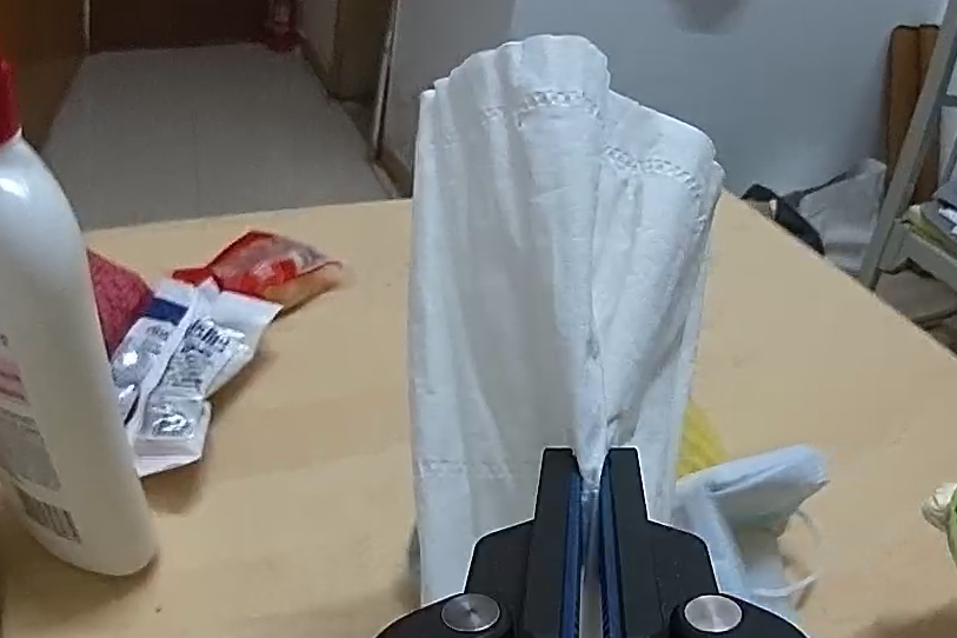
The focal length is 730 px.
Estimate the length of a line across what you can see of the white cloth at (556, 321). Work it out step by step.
Real size ≈ 5.9 cm
Opposite edges: (409, 316), (698, 326)
Size in pixels = √((698 - 409)² + (326 - 316)²) = 289 px
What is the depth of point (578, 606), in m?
0.087
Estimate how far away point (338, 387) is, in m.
0.309
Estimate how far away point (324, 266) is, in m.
0.363
